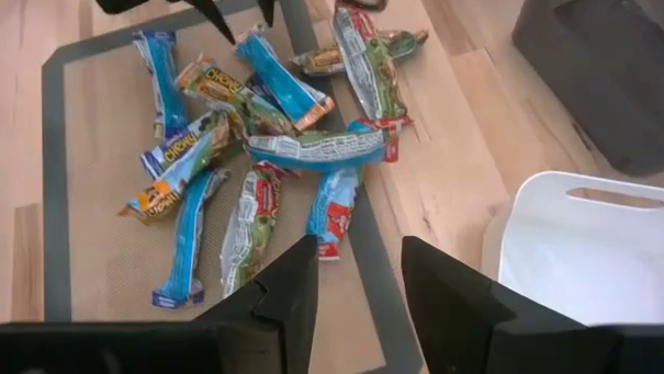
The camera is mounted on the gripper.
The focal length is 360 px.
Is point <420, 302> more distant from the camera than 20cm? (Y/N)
N.
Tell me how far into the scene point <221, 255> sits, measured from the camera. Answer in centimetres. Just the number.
28.7
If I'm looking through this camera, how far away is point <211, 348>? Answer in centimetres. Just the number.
3.5
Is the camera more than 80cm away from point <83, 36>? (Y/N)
N.
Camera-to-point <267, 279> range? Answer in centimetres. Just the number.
7.5
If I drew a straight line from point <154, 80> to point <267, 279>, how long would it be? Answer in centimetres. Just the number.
33.1
